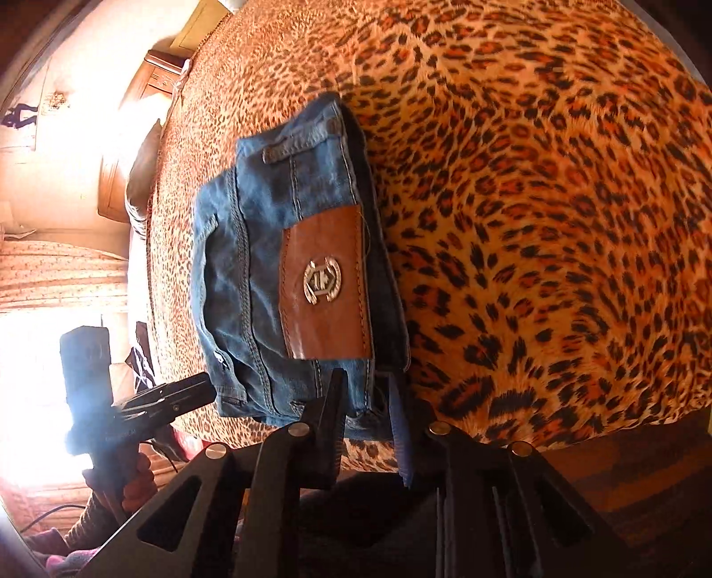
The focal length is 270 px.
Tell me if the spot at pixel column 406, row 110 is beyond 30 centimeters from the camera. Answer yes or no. no
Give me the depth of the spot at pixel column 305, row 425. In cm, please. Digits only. 8.0
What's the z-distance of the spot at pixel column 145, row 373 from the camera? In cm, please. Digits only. 87.9
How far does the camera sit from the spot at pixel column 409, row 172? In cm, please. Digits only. 14.9
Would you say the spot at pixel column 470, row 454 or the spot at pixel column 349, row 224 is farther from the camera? spot at pixel column 349, row 224
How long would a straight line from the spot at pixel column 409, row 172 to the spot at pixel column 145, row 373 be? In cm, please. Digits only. 126.3
